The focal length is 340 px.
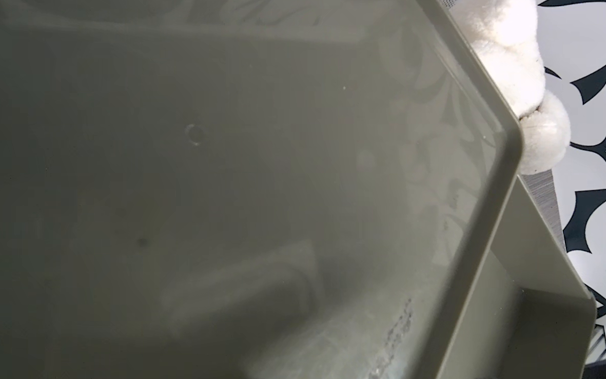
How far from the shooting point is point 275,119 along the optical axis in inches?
4.23

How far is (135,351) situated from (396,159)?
3.73 inches

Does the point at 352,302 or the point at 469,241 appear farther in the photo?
the point at 469,241

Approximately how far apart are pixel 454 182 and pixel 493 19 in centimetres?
28.3

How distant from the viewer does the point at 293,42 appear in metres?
0.112

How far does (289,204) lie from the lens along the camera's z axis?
0.107 metres

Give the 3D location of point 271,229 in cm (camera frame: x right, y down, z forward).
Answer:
(-0.8, 1.1, 10.4)

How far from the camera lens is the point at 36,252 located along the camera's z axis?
0.271ft

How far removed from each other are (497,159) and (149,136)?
0.138 m

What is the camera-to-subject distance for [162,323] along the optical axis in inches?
3.55

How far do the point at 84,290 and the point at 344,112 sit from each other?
0.274 ft

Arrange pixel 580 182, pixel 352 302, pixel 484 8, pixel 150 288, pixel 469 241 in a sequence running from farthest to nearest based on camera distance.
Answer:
pixel 580 182 → pixel 484 8 → pixel 469 241 → pixel 352 302 → pixel 150 288

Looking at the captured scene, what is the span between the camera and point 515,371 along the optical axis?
0.754ft

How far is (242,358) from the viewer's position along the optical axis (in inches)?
3.82

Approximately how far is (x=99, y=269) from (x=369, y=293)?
76 mm

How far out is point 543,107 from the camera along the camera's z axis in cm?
36.0

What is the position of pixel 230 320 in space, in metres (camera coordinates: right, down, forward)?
(-0.019, 0.033, 0.097)

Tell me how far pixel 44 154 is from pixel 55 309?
31 mm

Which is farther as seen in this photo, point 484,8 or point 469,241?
point 484,8

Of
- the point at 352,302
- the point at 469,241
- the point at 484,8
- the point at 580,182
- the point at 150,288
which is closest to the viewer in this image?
the point at 150,288

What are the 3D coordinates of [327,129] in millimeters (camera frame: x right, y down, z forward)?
(9, -18, 114)

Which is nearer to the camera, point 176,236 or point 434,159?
point 176,236

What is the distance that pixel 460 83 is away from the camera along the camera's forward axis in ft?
0.462
